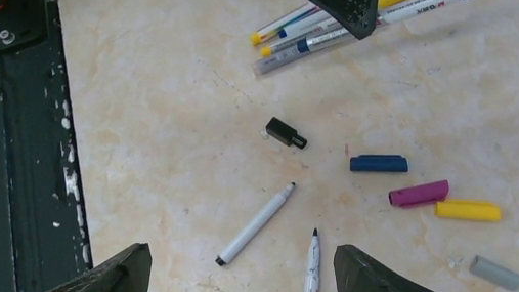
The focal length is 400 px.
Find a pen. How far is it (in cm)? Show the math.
Pixel: (275, 204)
Endpoints: (218, 264), (295, 183)
Apparent size = √((295 − 218)² + (264 − 183)²) = 112 px
Actual size ≈ 8.5 cm
Depth = focal length × actual size ÷ apparent size = 400 × 8.5 ÷ 112 = 30.4 cm
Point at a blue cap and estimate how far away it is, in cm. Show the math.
Pixel: (363, 163)
Endpoints: (350, 163), (406, 163)
Apparent size = 406 − 350 = 56 px
Actual size ≈ 4.1 cm
Depth = focal length × actual size ÷ apparent size = 400 × 4.1 ÷ 56 = 29.3 cm
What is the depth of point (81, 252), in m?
0.329
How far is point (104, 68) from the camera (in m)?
0.378
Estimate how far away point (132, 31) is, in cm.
38.5
